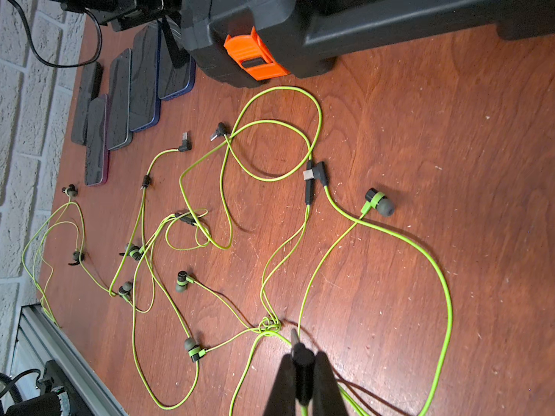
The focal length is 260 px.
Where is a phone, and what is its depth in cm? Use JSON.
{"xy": [120, 70], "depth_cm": 40.7}
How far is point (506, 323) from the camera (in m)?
0.150
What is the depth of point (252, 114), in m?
0.265
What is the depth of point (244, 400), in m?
0.242
